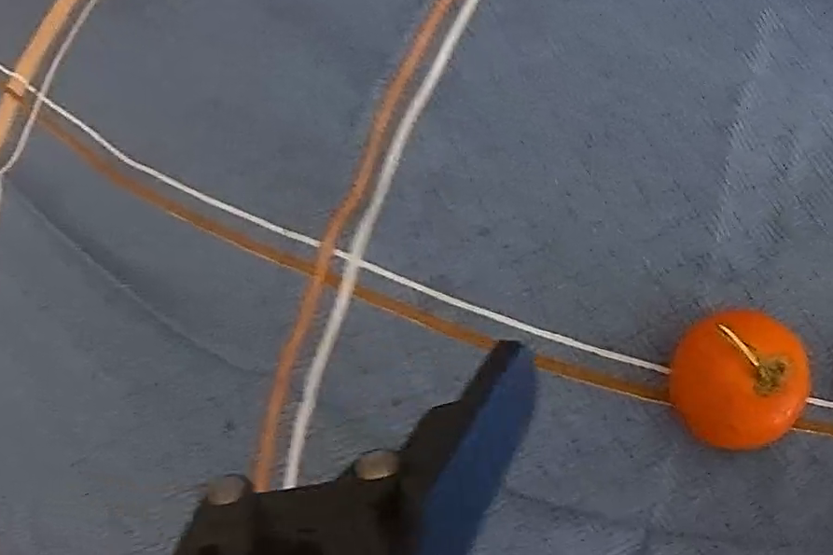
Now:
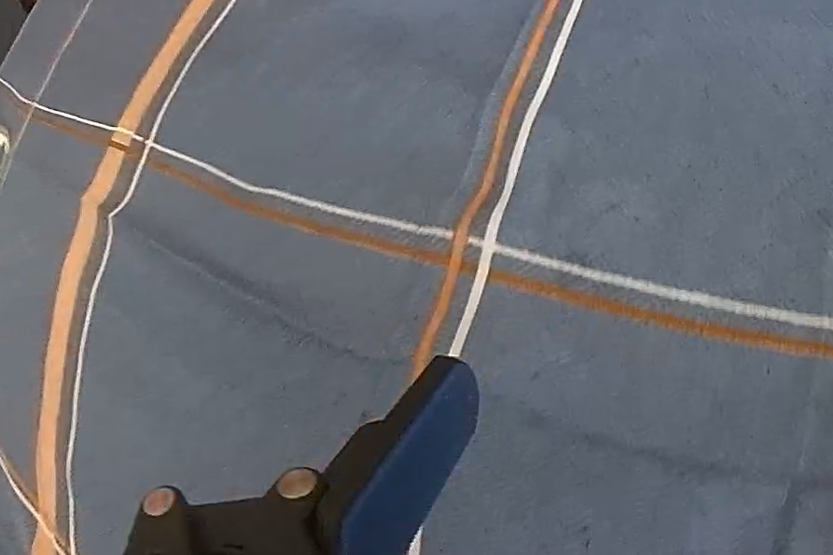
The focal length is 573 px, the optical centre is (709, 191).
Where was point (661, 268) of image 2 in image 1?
[528, 301]
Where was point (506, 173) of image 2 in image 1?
[380, 179]
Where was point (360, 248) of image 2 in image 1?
[230, 244]
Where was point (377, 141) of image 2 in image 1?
[255, 126]
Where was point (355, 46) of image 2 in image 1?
[247, 14]
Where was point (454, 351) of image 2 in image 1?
[316, 367]
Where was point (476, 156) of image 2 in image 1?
[350, 156]
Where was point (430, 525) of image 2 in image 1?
hidden
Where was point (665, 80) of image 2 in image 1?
[555, 94]
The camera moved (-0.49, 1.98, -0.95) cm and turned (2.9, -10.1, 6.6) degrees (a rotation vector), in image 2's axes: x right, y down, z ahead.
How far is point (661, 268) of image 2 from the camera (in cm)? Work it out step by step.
Same point in image 1: (528, 301)
Lens distortion: too large to triangulate
Depth by eye ≈ 16.3 cm
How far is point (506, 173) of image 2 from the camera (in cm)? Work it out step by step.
Same point in image 1: (380, 179)
Lens distortion: too large to triangulate
Depth by eye ≈ 17.3 cm
